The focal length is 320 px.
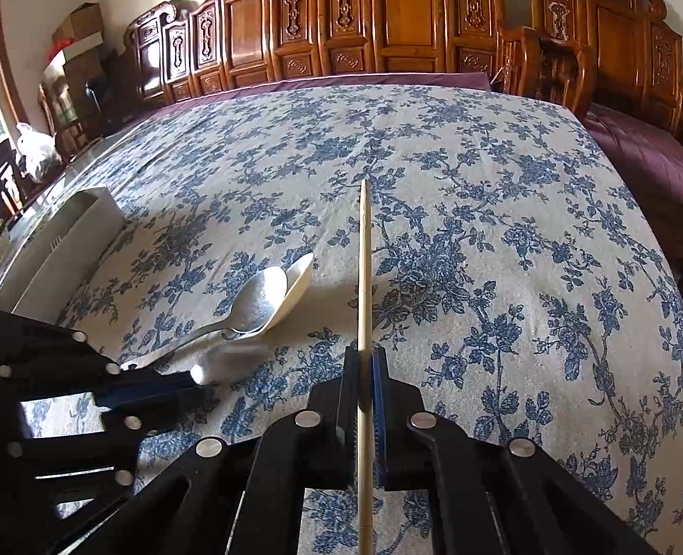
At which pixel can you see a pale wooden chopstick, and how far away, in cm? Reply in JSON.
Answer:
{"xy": [364, 293], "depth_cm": 13.6}

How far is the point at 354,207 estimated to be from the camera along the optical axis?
26.1 centimetres

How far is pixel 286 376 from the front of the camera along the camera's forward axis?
0.171 metres

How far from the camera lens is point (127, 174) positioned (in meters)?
0.445

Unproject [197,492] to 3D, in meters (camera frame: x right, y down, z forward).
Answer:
(-0.032, 0.047, 0.052)

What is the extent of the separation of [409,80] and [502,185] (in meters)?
0.823

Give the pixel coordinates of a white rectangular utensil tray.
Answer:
(59, 252)

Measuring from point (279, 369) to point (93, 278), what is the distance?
25.8 cm

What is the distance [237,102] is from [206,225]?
45.1 cm

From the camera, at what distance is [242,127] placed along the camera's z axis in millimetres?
449

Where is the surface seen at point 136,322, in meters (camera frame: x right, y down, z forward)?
(-0.166, 0.036, 0.214)

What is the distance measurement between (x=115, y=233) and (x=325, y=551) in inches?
14.75

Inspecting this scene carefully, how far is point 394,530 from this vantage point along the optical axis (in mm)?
108

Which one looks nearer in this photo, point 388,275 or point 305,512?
point 305,512

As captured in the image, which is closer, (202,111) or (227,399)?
(227,399)

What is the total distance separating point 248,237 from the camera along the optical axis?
0.257 metres

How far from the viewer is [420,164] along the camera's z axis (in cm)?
29.5

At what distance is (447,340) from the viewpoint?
170 mm
